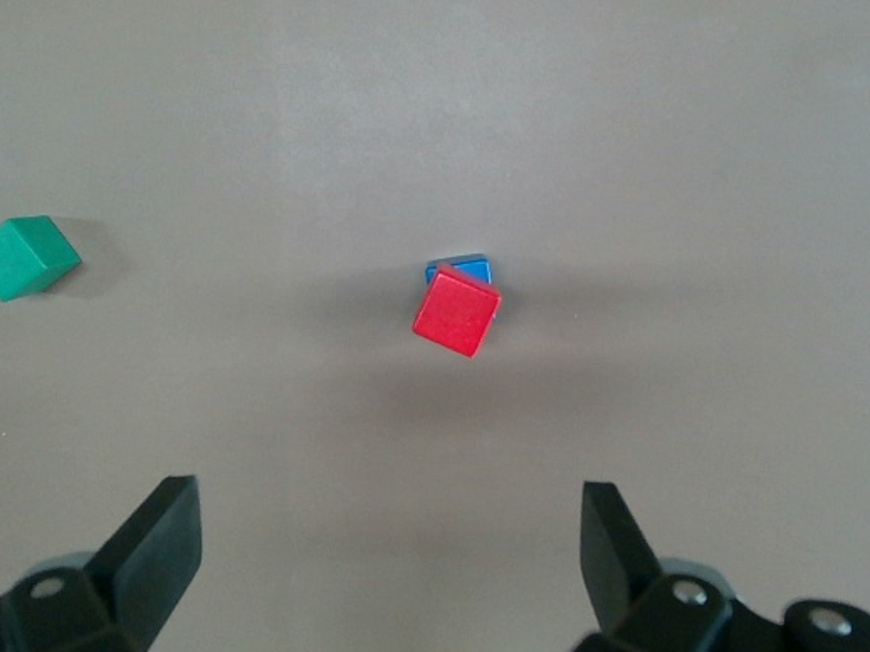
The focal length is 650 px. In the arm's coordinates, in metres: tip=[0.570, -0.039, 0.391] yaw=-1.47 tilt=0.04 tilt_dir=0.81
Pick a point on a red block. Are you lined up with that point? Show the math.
Red block: at (459, 306)
Spot straight below the gripper: (429, 306)
Offset right in the image ≈ 0.020 m
Offset up in the image ≈ -0.001 m
Image right, in the arm's axes = (cos(yaw), sin(yaw)) = (cos(-1.47), sin(-1.47)) = (0.101, -0.995)
Image up, in the arm's axes = (-sin(yaw), cos(yaw)) = (0.995, 0.101)
Move = offset right × image right + offset up × image up = 0.020 × (0.101, -0.995) + (-0.001) × (0.995, 0.101) = (0.001, -0.020) m
Target = tip + move = (0.570, -0.039) + (0.001, -0.020) = (0.571, -0.059) m
Distance to move = √(0.001² + (-0.020)²) = 0.02002 m
Lined up (within 0.02 m)? 0.02002 ≥ 0.02, so no
